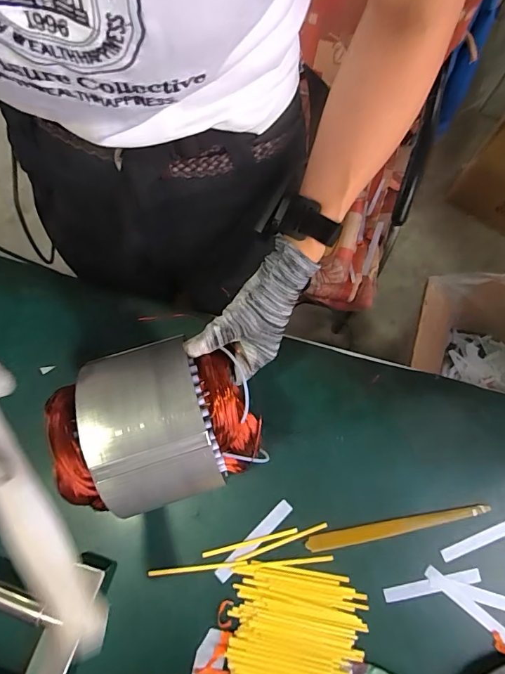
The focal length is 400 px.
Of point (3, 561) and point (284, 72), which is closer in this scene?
point (284, 72)

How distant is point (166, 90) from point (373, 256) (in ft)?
1.999

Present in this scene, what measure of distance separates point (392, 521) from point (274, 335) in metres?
0.269

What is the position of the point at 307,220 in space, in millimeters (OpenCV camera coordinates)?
(47, -101, 342)

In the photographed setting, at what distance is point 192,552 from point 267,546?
0.085 meters

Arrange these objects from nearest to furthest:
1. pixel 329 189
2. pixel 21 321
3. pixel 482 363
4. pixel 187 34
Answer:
pixel 187 34, pixel 329 189, pixel 21 321, pixel 482 363

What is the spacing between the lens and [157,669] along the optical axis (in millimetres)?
413

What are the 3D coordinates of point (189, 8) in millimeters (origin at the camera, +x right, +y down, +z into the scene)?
(-27, -144, 172)

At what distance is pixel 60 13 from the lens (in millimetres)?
177

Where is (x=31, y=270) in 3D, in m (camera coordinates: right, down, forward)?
(-0.294, -0.088, 0.524)

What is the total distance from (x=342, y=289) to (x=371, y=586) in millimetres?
484

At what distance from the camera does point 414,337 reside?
2.874ft

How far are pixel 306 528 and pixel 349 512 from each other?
0.053 meters

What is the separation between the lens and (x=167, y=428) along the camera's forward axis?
33.0 centimetres

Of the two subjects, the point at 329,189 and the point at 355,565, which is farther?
the point at 355,565

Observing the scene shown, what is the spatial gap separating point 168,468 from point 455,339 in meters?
0.970

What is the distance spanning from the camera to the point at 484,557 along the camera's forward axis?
451 mm

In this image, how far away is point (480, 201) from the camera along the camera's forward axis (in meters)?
1.302

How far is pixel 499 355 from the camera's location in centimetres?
105.7

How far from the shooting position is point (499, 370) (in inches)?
41.19

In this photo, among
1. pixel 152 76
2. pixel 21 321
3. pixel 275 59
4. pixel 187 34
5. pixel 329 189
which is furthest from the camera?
pixel 21 321

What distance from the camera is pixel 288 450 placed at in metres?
0.477
